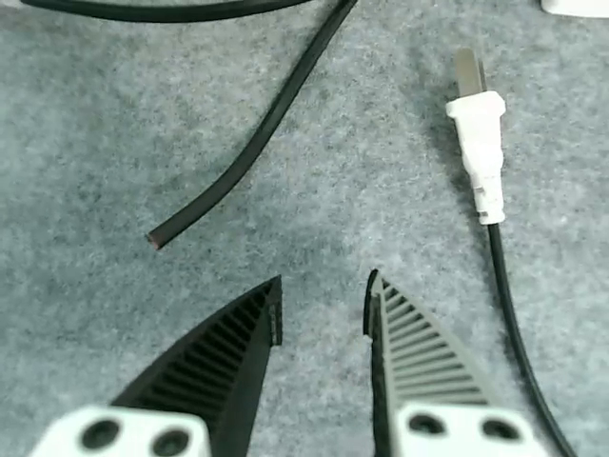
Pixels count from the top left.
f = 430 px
**Let me know the depth of the point at (356, 411). Tell me briefly.**
From where the picture was taken, the point at (356, 411) is about 13.4cm away.

**depth from camera for the point at (84, 242)
Tell me briefly.**
The depth of the point at (84, 242) is 14.1cm.

**Work out how far the point at (84, 242) is from the point at (154, 219). Tell me briefly.**
The point at (84, 242) and the point at (154, 219) sit about 2.4cm from each other.

**How far back from the lens is the point at (22, 210)? Tell me briefly.**
The point at (22, 210) sits 14.2cm from the camera.

**How far is the point at (154, 219) from me, looking through this camera? Tell me briefly.**
The point at (154, 219) has a depth from the camera of 14.1cm.

